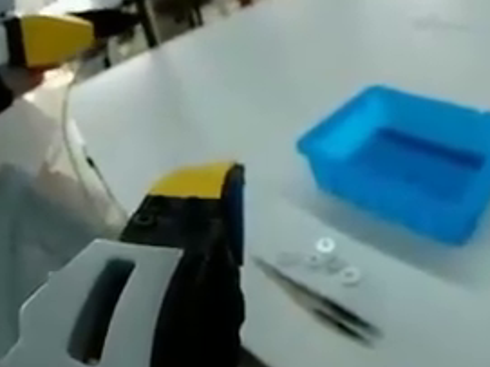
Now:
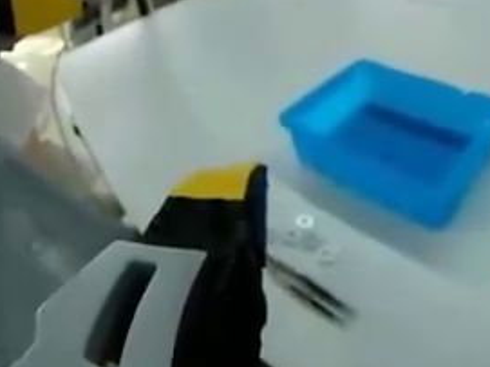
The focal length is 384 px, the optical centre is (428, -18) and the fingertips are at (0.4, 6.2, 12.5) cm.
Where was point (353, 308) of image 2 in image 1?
[378, 327]
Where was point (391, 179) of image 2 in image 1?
[412, 200]
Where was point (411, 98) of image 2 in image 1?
[426, 121]
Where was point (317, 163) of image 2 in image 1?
[336, 188]
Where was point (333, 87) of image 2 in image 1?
[348, 113]
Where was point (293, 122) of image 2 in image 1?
[310, 148]
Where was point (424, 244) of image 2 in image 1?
[445, 261]
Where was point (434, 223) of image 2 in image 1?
[455, 240]
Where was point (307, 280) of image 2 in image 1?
[331, 302]
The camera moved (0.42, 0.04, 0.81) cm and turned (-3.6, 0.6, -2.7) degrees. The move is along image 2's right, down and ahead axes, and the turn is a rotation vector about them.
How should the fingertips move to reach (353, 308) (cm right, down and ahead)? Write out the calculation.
In image 1: (378, 327)
Lens distortion: too large to triangulate
Depth by eye ≈ 18.3 cm
Right of the camera ≈ -5.0 cm
Down from the camera ≈ 21.7 cm
Offset = (right, down, depth) - fingertips = (-5.0, 21.7, 18.3) - (0.4, 6.2, 12.5) = (-5.4, 15.5, 5.8) cm
If I closed now, would that point be between the fingertips? no
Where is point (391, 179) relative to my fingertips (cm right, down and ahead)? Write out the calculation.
In image 1: (412, 200)
Lens distortion: too large to triangulate
Depth by eye ≈ 25.5 cm
Right of the camera ≈ -2.7 cm
Down from the camera ≈ 14.5 cm
Offset = (right, down, depth) - fingertips = (-2.7, 14.5, 25.5) - (0.4, 6.2, 12.5) = (-3.1, 8.3, 13.0) cm
If I closed now, would that point be between the fingertips? no
